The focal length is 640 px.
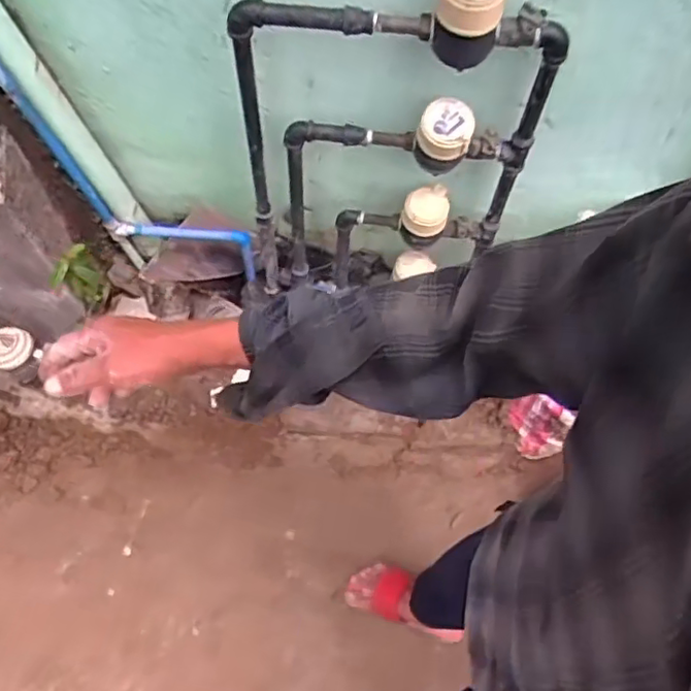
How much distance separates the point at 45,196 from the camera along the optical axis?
4.055 ft

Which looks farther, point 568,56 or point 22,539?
point 22,539

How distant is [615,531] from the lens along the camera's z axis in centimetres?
31.5

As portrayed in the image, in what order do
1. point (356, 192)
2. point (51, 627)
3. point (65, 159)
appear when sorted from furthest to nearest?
point (51, 627) > point (356, 192) > point (65, 159)

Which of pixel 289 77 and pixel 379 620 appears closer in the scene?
pixel 289 77

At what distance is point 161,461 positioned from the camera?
1.55 meters

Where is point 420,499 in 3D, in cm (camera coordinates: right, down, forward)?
(18.5, 38.1, 155.1)

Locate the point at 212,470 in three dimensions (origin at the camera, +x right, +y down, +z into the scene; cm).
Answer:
(-31.8, 30.2, 152.9)

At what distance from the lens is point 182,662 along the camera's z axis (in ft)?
4.61

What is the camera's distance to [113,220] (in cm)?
131.3

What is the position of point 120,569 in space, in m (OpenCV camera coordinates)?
(-0.521, 0.520, 1.470)

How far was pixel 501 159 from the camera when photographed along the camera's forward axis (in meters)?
1.05

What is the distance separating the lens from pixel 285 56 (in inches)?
37.78

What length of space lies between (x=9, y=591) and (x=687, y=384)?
1.62 metres

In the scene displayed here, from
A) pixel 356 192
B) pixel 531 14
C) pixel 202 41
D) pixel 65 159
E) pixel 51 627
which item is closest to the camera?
pixel 531 14

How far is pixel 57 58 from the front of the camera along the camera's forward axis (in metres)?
1.06

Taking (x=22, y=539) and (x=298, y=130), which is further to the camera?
(x=22, y=539)

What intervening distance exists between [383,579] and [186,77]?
42.78 inches

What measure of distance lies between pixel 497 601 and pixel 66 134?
3.303ft

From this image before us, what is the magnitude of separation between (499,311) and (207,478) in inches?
48.63

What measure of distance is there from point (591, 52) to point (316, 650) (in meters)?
1.30

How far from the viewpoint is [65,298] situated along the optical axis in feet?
4.44

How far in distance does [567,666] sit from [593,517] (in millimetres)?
107
